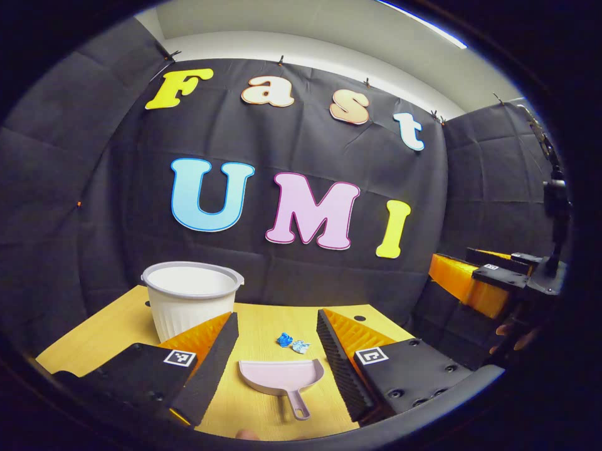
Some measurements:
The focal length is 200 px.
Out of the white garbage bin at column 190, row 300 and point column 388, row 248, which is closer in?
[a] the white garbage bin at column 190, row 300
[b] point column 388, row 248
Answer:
a
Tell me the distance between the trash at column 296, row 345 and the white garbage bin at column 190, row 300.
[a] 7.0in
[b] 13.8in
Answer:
b
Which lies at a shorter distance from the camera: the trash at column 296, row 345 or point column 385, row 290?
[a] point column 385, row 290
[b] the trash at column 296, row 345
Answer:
b
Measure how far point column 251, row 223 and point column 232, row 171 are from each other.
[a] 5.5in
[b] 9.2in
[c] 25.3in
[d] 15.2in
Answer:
b
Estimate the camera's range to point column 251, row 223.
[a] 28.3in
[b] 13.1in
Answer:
a
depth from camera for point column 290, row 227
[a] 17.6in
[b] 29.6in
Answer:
b
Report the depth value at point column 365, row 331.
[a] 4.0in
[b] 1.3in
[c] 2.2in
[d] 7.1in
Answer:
a
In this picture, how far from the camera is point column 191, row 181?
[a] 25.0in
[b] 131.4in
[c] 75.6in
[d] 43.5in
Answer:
a
